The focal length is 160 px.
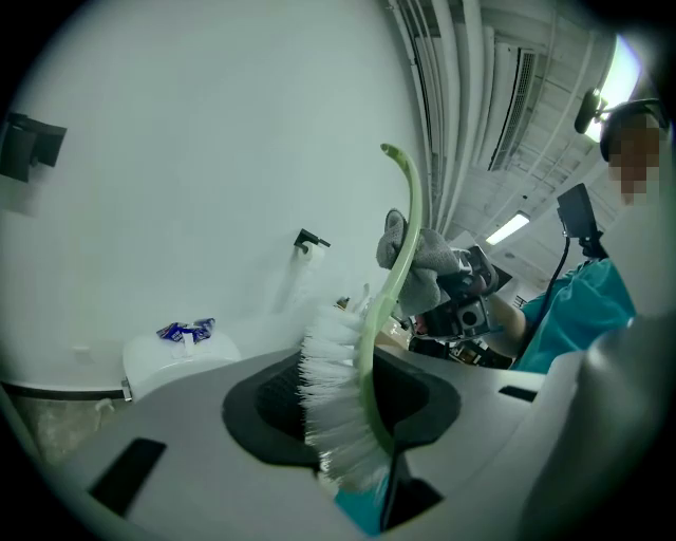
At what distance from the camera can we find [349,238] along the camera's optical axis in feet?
3.792

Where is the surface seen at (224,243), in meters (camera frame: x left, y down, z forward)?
(0.424, -0.101, 0.522)

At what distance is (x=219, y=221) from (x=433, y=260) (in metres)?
0.626

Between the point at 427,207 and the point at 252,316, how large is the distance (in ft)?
9.568

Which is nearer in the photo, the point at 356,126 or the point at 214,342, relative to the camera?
the point at 214,342

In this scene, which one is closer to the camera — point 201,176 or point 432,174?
point 201,176

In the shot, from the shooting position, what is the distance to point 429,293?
122 millimetres

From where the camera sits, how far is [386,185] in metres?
1.179

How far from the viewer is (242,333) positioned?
2.606 ft

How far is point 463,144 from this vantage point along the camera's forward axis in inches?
39.67

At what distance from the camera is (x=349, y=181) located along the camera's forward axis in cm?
85.6

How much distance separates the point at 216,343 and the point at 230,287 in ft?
0.902

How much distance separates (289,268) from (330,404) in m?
0.836

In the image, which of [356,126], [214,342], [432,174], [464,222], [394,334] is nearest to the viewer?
[214,342]

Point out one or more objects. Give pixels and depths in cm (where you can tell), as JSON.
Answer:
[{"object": "toilet brush", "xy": [336, 396], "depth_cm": 6.5}, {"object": "brush handle", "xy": [414, 213]}]

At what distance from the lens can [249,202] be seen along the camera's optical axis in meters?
0.523

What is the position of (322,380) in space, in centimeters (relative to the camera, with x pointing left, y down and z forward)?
(0.7, 5.5, 7.0)

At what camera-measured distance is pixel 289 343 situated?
49.33 inches
